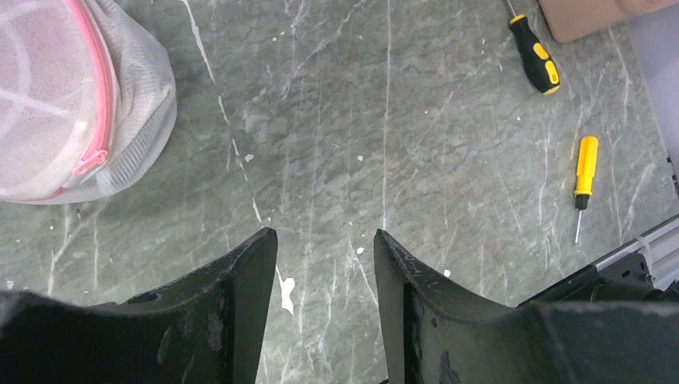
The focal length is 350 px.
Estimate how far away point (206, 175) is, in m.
0.31
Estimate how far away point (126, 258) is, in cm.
28.6
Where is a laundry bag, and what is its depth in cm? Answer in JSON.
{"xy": [88, 103], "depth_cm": 19.7}
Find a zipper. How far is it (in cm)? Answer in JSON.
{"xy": [95, 156], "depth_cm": 20.5}
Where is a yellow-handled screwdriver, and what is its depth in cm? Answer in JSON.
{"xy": [585, 171], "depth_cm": 44.1}
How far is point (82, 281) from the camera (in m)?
0.28
